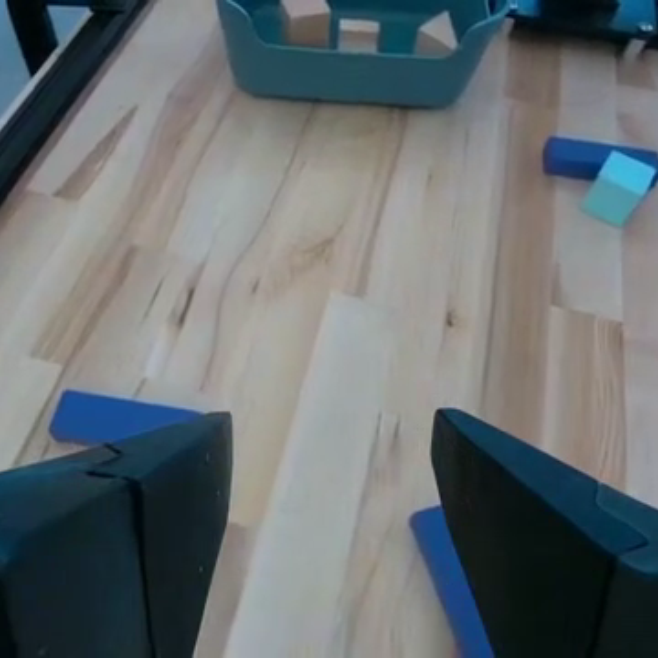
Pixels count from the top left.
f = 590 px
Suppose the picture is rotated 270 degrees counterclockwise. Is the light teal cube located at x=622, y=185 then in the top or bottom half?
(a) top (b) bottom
(b)
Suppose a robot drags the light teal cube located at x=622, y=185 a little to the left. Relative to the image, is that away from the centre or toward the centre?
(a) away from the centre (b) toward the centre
(b)
